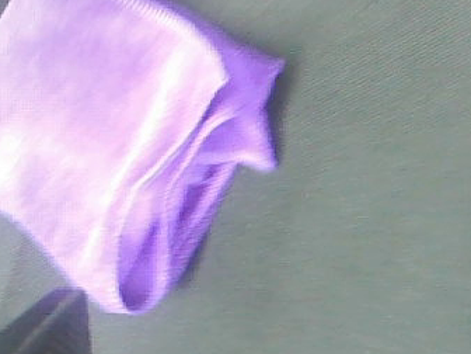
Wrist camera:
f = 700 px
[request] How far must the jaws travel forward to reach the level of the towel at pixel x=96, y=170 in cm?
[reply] 24.9
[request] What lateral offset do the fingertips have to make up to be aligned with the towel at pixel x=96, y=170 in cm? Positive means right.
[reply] -9.3
